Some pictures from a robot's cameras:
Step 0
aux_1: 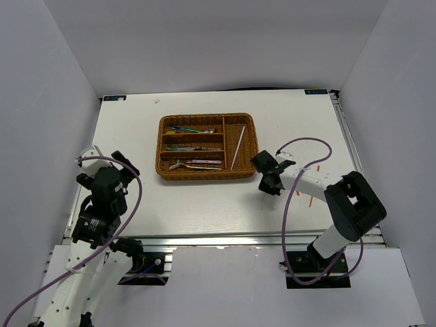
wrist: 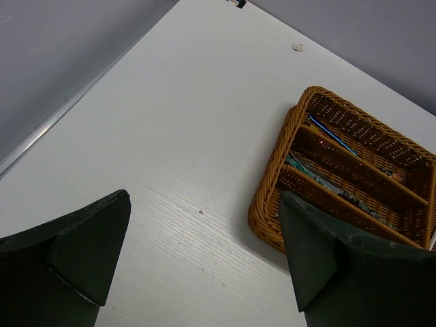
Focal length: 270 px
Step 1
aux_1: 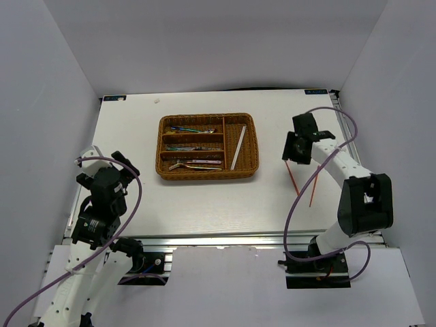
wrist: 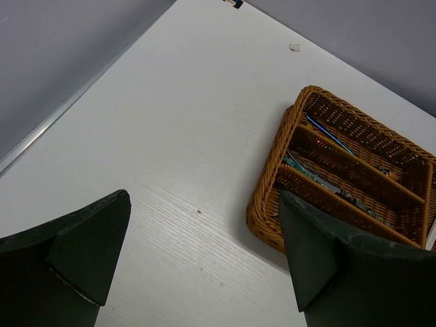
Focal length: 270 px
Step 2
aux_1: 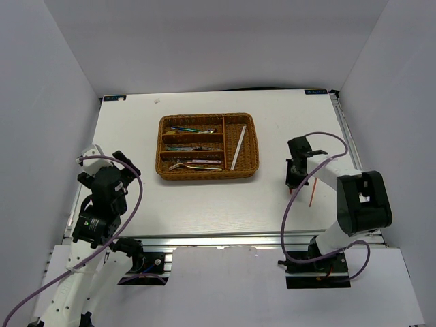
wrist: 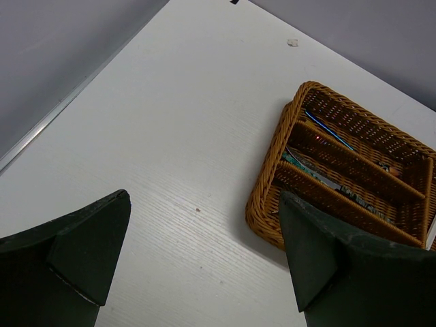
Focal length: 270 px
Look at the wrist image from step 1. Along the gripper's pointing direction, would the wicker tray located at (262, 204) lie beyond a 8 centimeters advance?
yes
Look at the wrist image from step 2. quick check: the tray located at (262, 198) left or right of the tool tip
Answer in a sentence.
Horizontally, the tray located at (262, 198) is offset from the gripper to the right.
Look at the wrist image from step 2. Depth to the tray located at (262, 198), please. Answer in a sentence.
The distance from the camera to the tray located at (262, 198) is 36.1 centimeters.
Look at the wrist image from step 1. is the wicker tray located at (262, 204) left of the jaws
no
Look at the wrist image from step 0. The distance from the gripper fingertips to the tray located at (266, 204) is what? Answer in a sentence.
From the end effector fingertips to the tray located at (266, 204) it is 22.8 centimeters.
